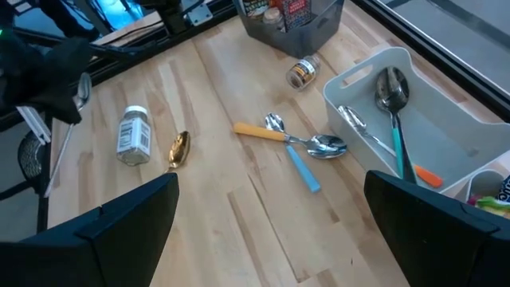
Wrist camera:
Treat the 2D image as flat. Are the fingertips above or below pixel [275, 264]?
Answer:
above
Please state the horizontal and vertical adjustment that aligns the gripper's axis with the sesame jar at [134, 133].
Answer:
left: 22.5 centimeters, then down: 9.3 centimeters
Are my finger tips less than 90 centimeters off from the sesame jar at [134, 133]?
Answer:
yes
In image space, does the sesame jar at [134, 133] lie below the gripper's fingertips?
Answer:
no
